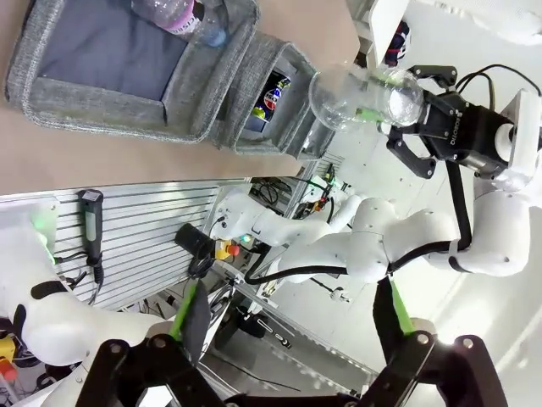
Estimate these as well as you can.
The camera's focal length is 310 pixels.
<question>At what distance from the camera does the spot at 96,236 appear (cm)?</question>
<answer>57.6 cm</answer>
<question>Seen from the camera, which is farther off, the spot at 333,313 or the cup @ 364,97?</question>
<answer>The spot at 333,313</answer>
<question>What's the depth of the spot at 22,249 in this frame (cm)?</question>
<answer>35.3 cm</answer>
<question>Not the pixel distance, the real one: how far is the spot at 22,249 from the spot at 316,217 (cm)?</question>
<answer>238.6 cm</answer>
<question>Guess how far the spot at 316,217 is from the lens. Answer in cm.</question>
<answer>262.1 cm</answer>
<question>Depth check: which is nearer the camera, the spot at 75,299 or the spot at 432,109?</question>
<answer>The spot at 432,109</answer>
